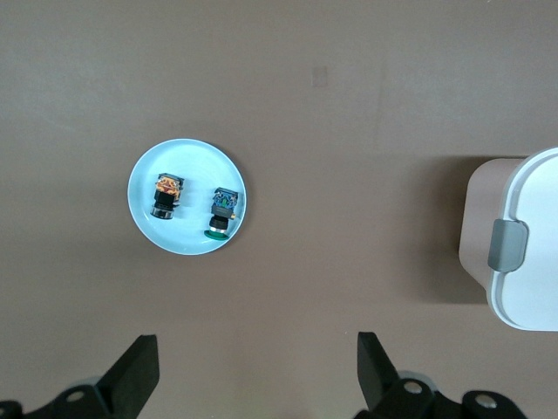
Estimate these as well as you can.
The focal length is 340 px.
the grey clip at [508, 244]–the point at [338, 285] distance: 0.264 metres
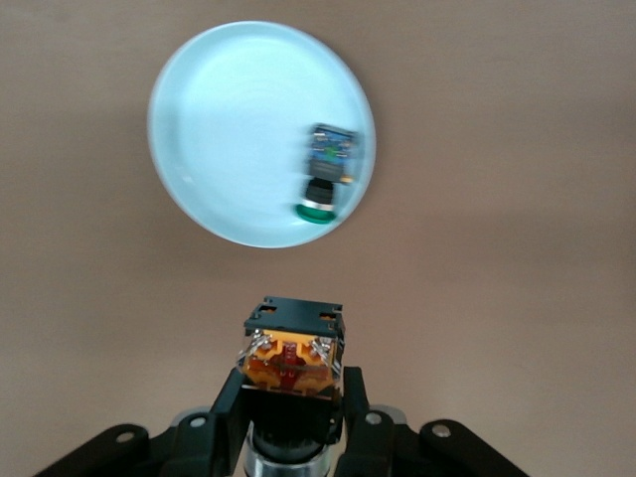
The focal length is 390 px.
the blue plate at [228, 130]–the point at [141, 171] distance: 0.097 metres
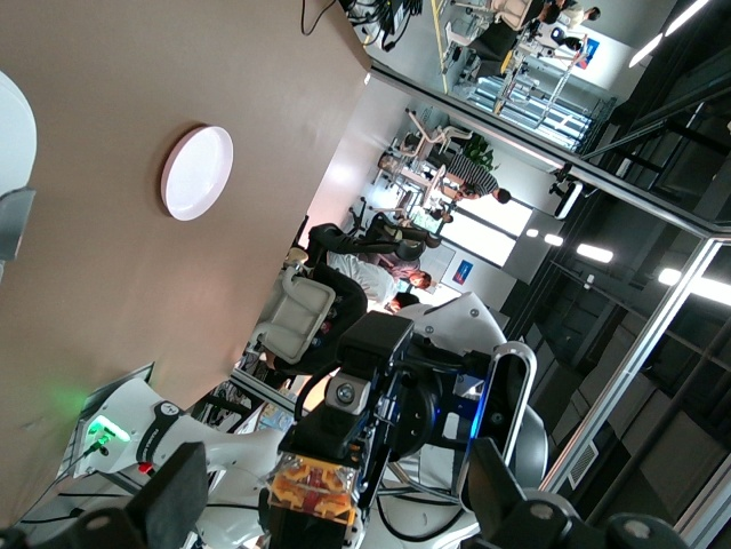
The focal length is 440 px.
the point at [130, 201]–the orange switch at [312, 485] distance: 0.692 metres
